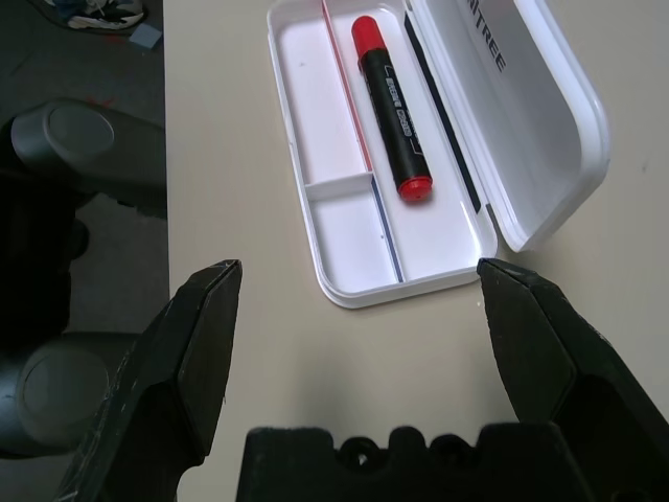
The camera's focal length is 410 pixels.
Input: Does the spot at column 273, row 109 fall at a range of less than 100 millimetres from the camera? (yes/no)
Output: No
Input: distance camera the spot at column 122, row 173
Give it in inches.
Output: The depth is 16.2 inches.
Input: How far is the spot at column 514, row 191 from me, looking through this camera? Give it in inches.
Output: The depth is 6.9 inches.
